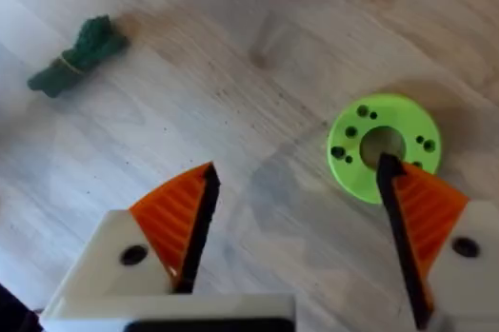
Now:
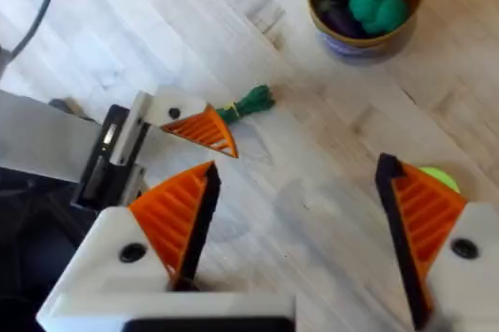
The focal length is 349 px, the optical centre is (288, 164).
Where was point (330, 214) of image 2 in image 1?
[240, 197]
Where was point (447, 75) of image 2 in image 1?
out of view
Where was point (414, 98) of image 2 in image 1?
out of view
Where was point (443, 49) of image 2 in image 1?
out of view
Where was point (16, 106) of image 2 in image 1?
out of view
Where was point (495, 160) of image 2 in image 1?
[494, 65]
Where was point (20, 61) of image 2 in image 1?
out of view
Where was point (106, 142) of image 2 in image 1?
out of view
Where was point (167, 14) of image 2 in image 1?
out of view
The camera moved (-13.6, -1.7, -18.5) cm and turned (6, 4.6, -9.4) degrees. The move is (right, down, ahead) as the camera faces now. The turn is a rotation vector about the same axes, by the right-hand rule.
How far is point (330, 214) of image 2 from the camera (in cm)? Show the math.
Same point in image 1: (240, 197)
Lens distortion: small
With the camera's turn undone = (240, 197) rotated by (-6, -4.6, 9.4) degrees = (202, 224)
Shift in x = 202 - 330 = -128 px
Pixels from centre = 202 - 288 = -86 px
Depth = (focal length · move right - pixels from centre · move ahead) / shift = (349 · (-13.6) - (-86) · (-18.5)) / (-128) = (-4746.4 - 1591) / (-128) = -6337.4 / (-128) = 49.5 cm
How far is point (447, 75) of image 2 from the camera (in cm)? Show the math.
Same point in image 1: out of view, so can't triangulate
Depth by eye ≈ 49.6 cm
